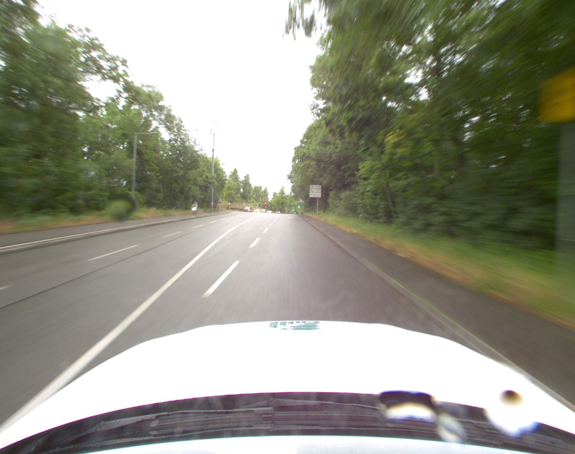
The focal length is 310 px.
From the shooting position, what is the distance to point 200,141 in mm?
47914

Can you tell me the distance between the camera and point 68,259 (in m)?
8.86

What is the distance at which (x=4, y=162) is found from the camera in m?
14.2

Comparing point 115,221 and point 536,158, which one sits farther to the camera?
point 115,221

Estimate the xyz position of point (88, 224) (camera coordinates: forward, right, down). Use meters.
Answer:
(19.73, -12.55, -0.22)

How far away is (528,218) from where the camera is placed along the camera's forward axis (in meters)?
6.23

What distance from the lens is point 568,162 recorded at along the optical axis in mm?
5893

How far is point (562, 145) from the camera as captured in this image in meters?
5.48

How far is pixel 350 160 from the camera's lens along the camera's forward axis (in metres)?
30.3

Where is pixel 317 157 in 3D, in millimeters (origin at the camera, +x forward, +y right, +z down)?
(27799, 2691, -6229)

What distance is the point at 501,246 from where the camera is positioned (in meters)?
7.61

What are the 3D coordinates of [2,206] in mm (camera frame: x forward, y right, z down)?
(16219, -14840, -1103)

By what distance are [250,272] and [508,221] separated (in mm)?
5820

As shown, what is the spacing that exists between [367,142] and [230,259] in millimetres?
6310

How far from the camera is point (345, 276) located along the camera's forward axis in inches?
262

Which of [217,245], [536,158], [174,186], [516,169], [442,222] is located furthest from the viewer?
[174,186]

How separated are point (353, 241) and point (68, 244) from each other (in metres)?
10.9

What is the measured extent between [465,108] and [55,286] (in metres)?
8.25

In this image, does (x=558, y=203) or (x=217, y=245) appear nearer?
(x=558, y=203)

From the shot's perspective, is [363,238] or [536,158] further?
[363,238]

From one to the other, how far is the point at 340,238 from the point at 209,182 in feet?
157

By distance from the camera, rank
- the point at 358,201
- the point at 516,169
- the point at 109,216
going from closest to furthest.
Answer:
the point at 516,169, the point at 358,201, the point at 109,216

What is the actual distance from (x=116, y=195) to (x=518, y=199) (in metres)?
30.8
